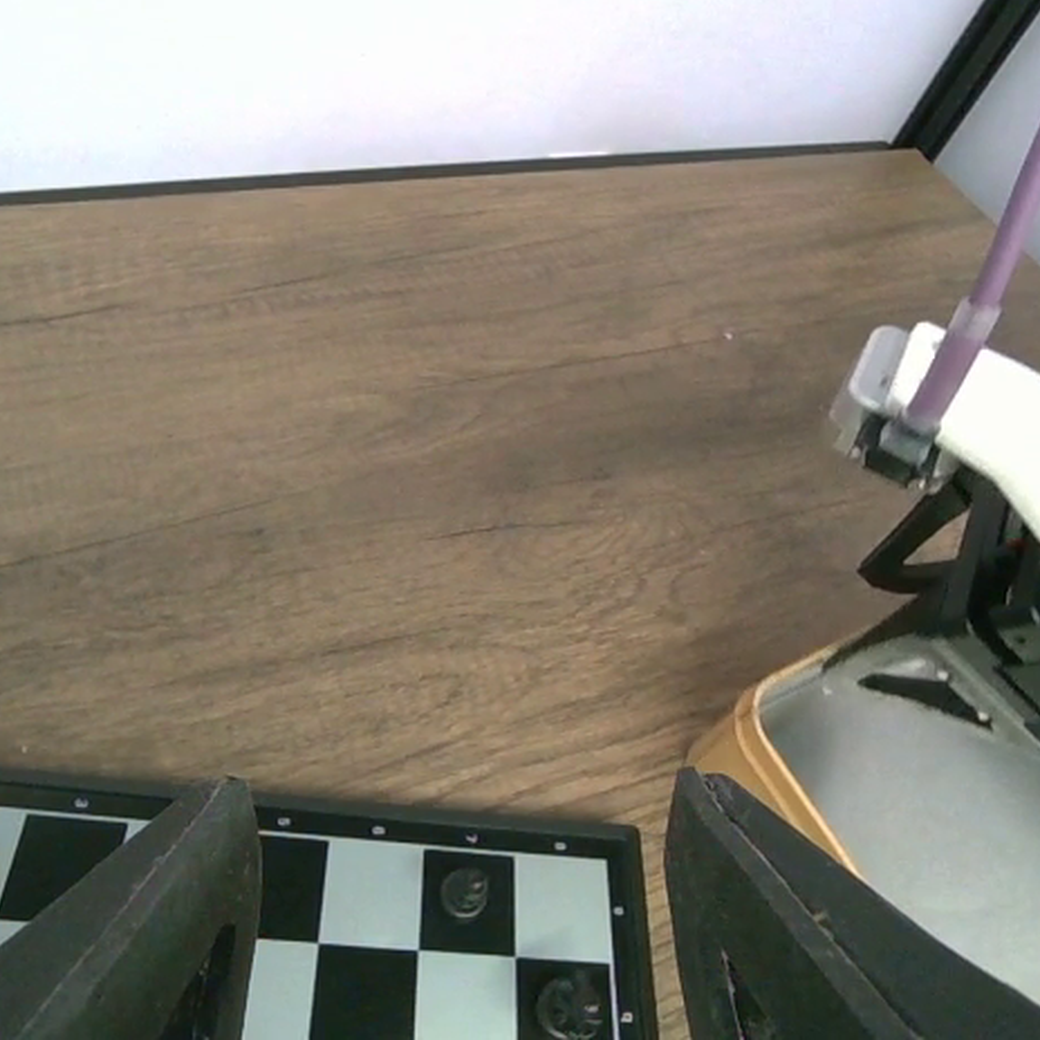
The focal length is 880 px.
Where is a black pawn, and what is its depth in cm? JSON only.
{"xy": [568, 1007], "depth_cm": 27.3}
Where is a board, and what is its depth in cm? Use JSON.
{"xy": [364, 955], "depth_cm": 27.1}
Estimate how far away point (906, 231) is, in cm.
62.8
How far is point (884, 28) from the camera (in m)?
0.653
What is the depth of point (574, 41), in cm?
56.3
